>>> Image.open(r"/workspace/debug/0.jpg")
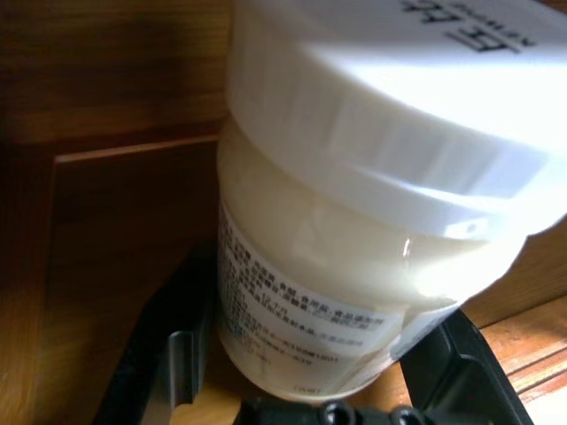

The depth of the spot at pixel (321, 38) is 4.5 centimetres.
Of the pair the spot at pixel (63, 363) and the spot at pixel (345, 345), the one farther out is the spot at pixel (63, 363).
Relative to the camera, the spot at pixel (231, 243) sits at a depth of 6.2 centimetres.
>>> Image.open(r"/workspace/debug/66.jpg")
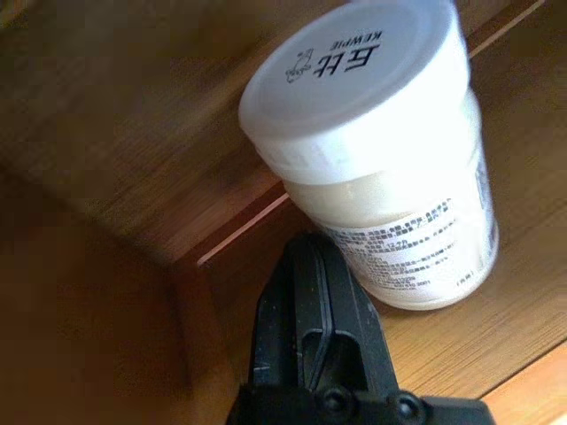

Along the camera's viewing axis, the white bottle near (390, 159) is 7.5 centimetres out.
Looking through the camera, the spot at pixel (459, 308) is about 13.3 centimetres away.
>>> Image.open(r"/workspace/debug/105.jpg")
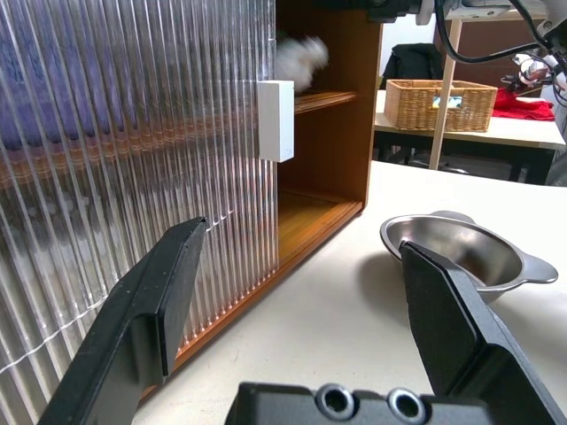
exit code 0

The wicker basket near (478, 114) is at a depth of 86.3 centimetres.
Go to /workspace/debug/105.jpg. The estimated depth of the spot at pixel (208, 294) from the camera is 25.1 centimetres.
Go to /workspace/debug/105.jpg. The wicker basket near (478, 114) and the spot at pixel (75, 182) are 94.4 centimetres apart.
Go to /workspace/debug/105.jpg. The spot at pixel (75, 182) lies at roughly 15.8 centimetres from the camera.
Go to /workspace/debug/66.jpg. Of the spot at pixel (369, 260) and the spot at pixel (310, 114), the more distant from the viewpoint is the spot at pixel (369, 260).
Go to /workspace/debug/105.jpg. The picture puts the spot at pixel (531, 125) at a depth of 98.2 centimetres.
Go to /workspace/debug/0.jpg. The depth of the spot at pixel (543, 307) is 12.1 centimetres.
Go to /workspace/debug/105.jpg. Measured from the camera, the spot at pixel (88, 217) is 16.7 centimetres away.
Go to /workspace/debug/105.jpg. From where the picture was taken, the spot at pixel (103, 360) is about 6.2 centimetres away.
